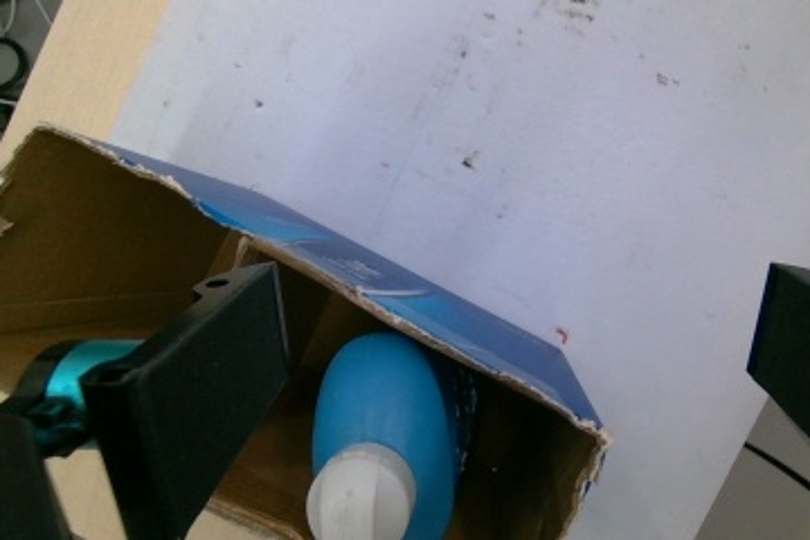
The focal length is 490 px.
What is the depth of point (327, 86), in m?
0.343
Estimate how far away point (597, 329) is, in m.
0.337
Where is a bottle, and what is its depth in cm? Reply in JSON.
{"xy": [397, 394], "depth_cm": 17.7}
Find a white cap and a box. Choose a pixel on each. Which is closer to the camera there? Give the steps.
White cap: pixel (361, 500), depth ~ 14.2 cm
Box: pixel (122, 226), depth ~ 25.0 cm
Depths: 14.2 < 25.0
Closer to the camera: white cap
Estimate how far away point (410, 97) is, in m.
0.340
